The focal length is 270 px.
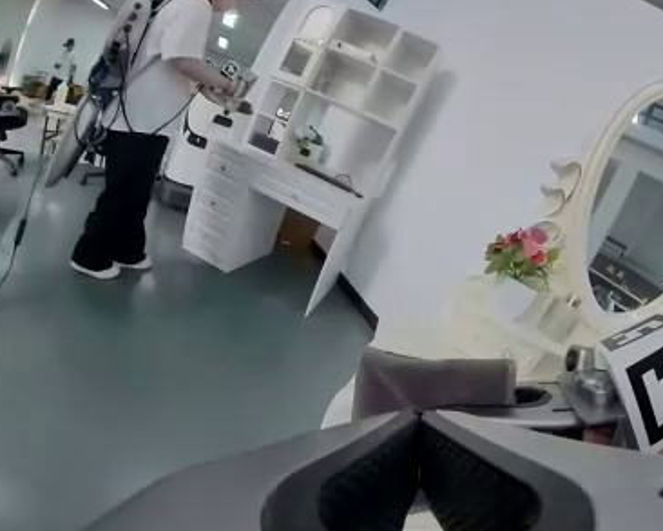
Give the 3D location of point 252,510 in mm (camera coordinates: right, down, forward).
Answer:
(-21, 53, 49)

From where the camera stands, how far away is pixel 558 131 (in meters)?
1.038

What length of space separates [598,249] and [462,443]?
11.576 ft

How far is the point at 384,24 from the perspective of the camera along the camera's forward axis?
1460 millimetres

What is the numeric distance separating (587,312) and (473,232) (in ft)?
3.494

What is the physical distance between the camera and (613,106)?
1.012 feet

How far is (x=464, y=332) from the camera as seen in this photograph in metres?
0.412

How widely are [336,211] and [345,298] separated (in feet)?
2.797

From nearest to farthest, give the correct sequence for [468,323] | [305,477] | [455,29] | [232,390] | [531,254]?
[305,477]
[531,254]
[468,323]
[232,390]
[455,29]

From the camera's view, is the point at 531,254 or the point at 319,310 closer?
the point at 531,254

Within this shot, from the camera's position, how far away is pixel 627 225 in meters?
1.841

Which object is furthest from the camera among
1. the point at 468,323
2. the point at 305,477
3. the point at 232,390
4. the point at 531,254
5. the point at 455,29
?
the point at 455,29

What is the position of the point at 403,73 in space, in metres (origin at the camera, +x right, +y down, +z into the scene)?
(0.402, -1.287, 1.572)

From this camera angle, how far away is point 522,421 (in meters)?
0.126

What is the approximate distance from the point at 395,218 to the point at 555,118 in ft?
3.855

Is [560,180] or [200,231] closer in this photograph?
[560,180]

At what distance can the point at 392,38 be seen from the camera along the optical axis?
1492 millimetres

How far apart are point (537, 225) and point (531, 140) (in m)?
1.182

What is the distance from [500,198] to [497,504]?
1.586 meters

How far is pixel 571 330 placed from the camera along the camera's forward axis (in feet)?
1.200

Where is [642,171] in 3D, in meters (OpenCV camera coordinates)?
(3.226, -1.126, 1.645)

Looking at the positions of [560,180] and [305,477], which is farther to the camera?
[560,180]

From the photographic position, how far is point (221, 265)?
1831 mm
